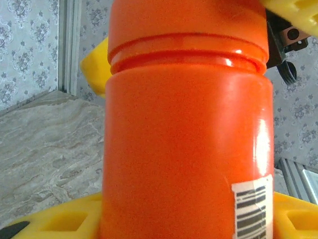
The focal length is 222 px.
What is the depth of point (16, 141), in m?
0.45
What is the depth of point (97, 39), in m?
0.65
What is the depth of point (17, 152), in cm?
42.5
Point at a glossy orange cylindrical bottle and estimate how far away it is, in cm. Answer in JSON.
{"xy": [186, 151], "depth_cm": 4.9}
